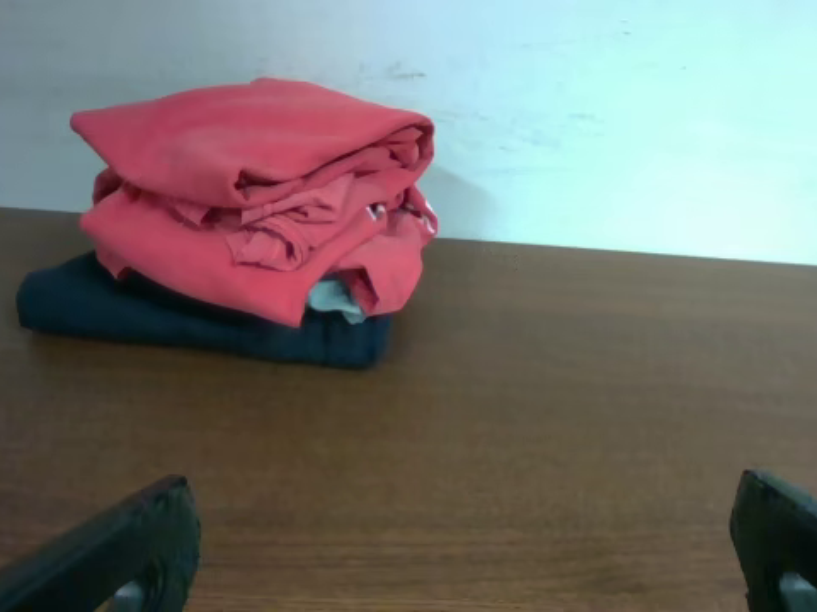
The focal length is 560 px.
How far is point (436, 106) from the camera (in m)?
0.56
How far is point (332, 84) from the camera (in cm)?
54.4
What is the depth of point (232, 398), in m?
0.37
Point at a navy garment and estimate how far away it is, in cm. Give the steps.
Pixel: (196, 315)
Opposite edges: (19, 287), (389, 331)
Apparent size = sqrt((389 - 19)**2 + (331 - 287)**2) = 373 px
Actual size ~ 27.3 cm
Depth = focal length * actual size / apparent size = 560 * 27.3 / 373 = 41.0 cm
